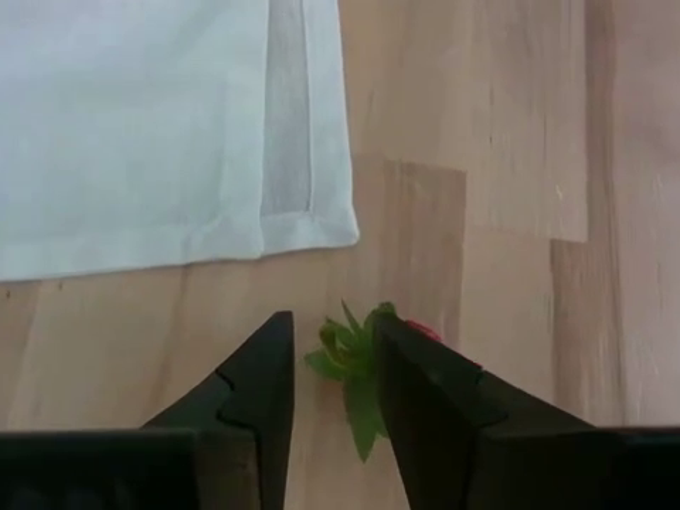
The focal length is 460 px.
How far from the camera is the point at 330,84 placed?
0.529ft

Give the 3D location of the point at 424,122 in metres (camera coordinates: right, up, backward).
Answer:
(0.030, 0.047, -0.167)

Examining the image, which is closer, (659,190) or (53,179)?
(53,179)

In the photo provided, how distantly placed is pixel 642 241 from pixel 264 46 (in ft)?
0.486

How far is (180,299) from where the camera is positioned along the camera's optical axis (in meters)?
0.143

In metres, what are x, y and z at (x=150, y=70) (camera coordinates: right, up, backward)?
(-0.064, 0.063, -0.151)

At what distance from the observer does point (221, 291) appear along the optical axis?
14.5 cm

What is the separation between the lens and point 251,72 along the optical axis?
0.511ft

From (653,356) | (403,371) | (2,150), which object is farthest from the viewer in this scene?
(653,356)

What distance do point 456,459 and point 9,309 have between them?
13.8cm

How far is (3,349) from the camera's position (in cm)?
13.3

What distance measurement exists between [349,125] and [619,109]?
0.335 ft

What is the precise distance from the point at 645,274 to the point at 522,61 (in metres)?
0.088

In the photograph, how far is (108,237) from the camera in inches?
5.57

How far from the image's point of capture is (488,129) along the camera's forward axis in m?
0.170

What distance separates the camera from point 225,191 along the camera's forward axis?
0.149 m

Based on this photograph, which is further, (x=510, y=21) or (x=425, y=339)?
(x=510, y=21)

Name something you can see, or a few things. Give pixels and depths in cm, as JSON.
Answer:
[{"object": "green leaves", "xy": [337, 352], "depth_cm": 14.6}]
